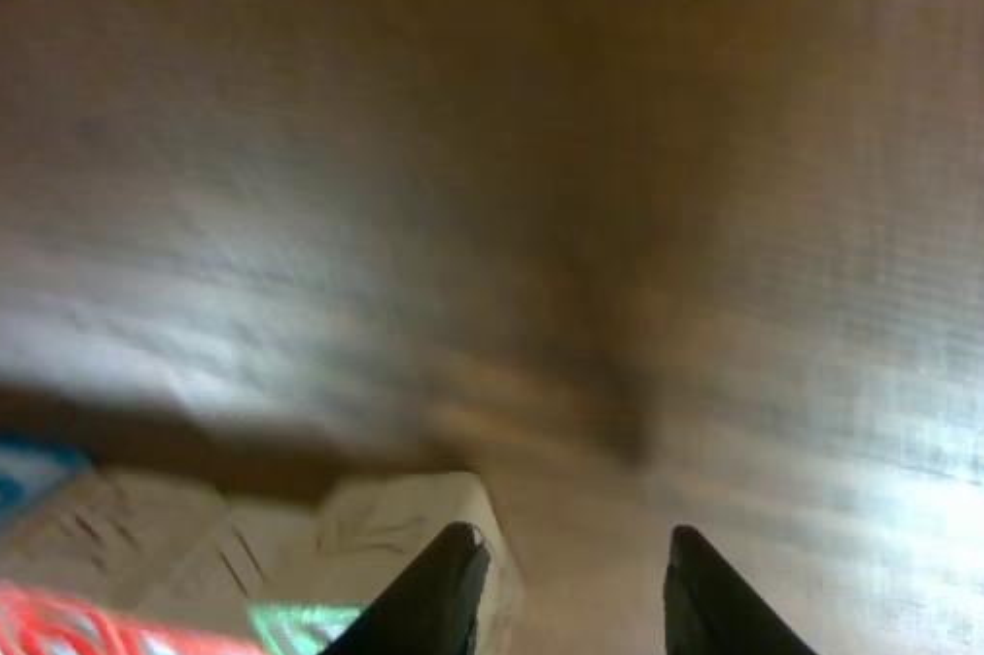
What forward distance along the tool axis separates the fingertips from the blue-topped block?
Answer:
34 mm
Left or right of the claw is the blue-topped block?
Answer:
left
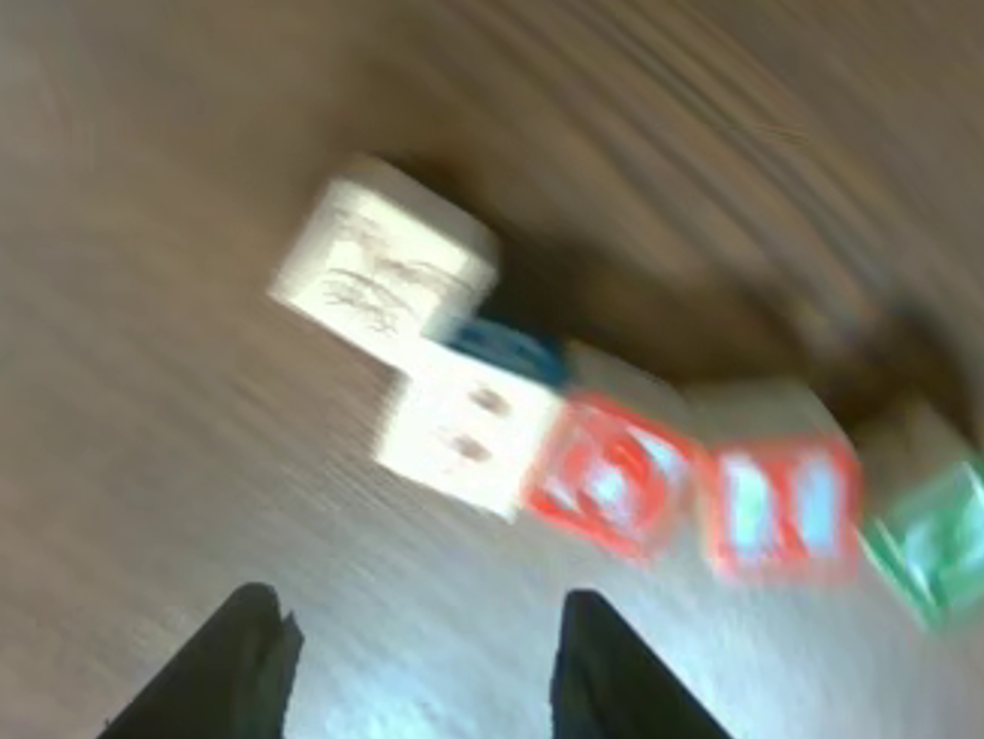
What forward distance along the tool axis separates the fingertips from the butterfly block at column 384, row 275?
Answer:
106 mm
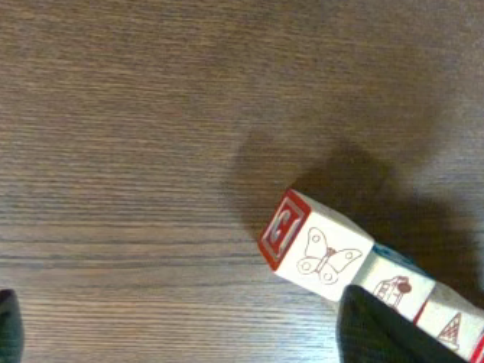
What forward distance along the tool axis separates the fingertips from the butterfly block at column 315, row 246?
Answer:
76 mm
